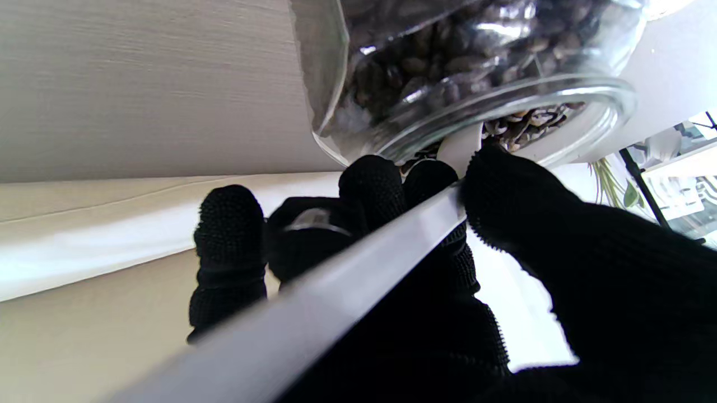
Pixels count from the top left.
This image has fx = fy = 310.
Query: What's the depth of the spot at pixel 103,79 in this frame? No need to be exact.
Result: The spot at pixel 103,79 sits about 20cm away.
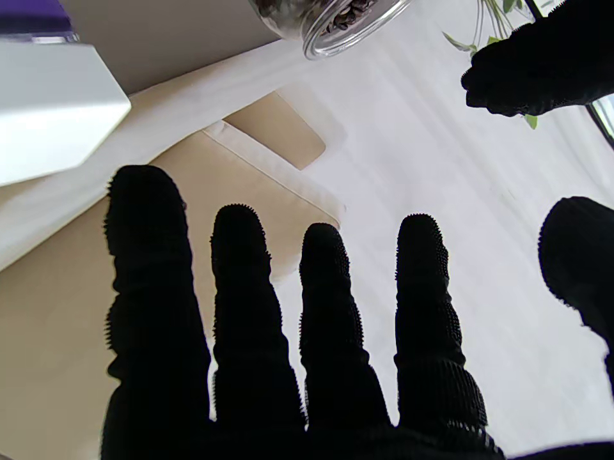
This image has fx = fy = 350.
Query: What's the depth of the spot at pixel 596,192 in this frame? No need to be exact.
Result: The spot at pixel 596,192 sits about 73cm away.
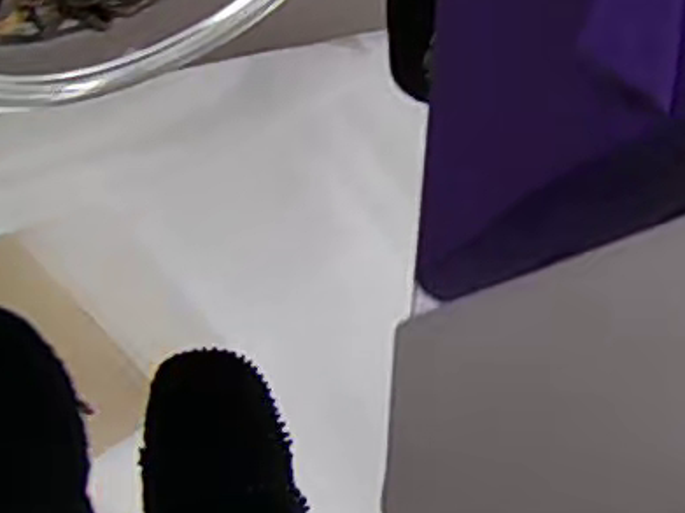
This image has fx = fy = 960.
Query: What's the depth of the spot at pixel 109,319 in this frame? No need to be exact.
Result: The spot at pixel 109,319 sits about 48cm away.
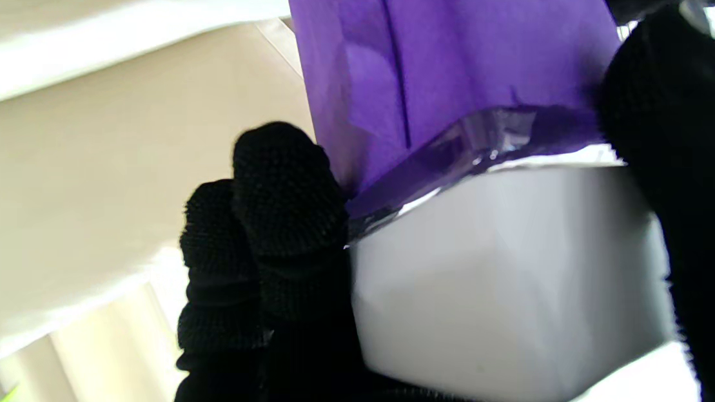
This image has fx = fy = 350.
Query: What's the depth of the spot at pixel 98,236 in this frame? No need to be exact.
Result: The spot at pixel 98,236 sits about 33cm away.
